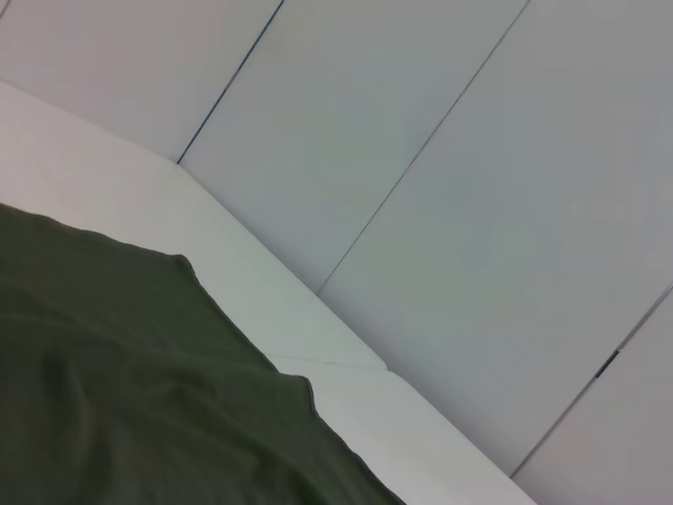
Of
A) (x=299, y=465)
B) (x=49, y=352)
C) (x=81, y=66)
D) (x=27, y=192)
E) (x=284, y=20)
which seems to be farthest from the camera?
(x=284, y=20)

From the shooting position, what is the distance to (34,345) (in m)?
0.386

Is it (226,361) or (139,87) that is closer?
(226,361)

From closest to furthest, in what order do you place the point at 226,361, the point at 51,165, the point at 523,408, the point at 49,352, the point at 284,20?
the point at 49,352 → the point at 226,361 → the point at 51,165 → the point at 523,408 → the point at 284,20

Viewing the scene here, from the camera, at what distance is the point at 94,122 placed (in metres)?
1.031

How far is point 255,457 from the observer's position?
0.423 m

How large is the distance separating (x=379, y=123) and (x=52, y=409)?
2.526 ft

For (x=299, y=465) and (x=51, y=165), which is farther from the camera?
(x=51, y=165)

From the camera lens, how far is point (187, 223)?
87.4 cm

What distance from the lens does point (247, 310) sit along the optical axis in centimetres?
71.0

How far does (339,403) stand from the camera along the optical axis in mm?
638

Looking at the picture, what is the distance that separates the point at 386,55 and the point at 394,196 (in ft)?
0.774

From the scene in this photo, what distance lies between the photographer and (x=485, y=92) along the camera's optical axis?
3.103ft

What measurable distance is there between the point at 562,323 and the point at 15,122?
28.60 inches

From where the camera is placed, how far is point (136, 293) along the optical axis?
1.822 ft

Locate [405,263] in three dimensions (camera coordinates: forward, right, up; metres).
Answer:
(0.957, 0.113, -0.009)

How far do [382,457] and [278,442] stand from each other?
0.518 feet

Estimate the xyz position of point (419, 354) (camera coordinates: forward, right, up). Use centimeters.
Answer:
(92.1, 12.9, -13.9)

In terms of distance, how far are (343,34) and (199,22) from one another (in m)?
0.238

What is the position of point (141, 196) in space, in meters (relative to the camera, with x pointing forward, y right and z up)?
(0.850, -0.248, 0.081)

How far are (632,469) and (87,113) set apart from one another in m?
0.915

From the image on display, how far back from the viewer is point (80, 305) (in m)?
0.472

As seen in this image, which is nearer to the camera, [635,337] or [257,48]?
[635,337]
